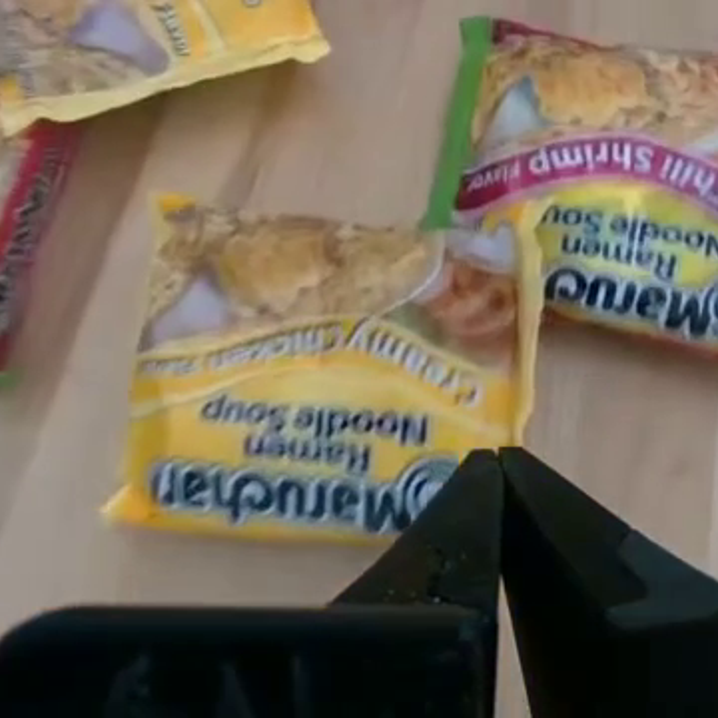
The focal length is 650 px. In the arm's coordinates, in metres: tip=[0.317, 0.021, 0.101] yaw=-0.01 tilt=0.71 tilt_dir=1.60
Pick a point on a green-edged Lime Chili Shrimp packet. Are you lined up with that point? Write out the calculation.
Green-edged Lime Chili Shrimp packet: at (665, 190)
Spot straight below the gripper: (472, 537)
Error right in the picture ≈ 0.064 m
Error up in the picture ≈ 0.106 m
Picture right, in the arm's axes = (cos(yaw), sin(yaw)) = (cos(-0.01), sin(-0.01)) = (1.000, -0.010)
Picture up, in the arm's axes = (-sin(yaw), cos(yaw)) = (0.010, 1.000)
Move = error right × picture right + error up × picture up = 0.064 × (1.000, -0.010) + 0.106 × (0.010, 1.000) = (0.065, 0.105) m
New position = tip + move = (0.317, 0.021) + (0.065, 0.105) = (0.382, 0.126) m
Length of the move = √(0.065² + 0.105²) = 0.123 m
Lined up (within 0.02 m)? 0.123 ≥ 0.02, so no
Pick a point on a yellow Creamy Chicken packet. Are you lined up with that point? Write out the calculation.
Yellow Creamy Chicken packet: at (320, 379)
Spot straight below the gripper: (472, 537)
Error right in the picture ≈ -0.045 m
Error up in the picture ≈ 0.042 m
Picture right, in the arm's axes = (cos(yaw), sin(yaw)) = (cos(-0.01), sin(-0.01)) = (1.000, -0.010)
Picture up, in the arm's axes = (-sin(yaw), cos(yaw)) = (0.010, 1.000)
Move = error right × picture right + error up × picture up = -0.045 × (1.000, -0.010) + 0.042 × (0.010, 1.000) = (-0.045, 0.042) m
New position = tip + move = (0.317, 0.021) + (-0.045, 0.042) = (0.272, 0.063) m
Length of the move = √((-0.045)² + 0.042²) = 0.062 m
Lined up (within 0.02 m)? 0.062 ≥ 0.02, so no
